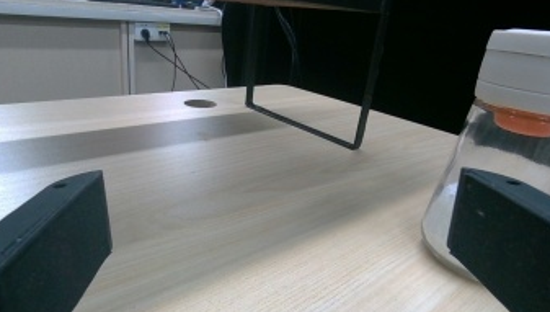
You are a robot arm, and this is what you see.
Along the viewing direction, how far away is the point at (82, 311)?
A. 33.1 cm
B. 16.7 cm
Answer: B.
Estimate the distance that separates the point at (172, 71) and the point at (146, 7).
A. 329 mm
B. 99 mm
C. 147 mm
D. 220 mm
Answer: A.
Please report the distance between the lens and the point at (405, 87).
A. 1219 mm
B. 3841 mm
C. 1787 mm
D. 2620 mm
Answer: A.
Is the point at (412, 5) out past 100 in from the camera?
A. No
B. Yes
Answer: A.
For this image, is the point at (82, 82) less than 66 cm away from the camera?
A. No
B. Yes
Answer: A.
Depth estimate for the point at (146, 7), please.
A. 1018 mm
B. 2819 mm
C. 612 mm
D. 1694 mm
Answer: D.
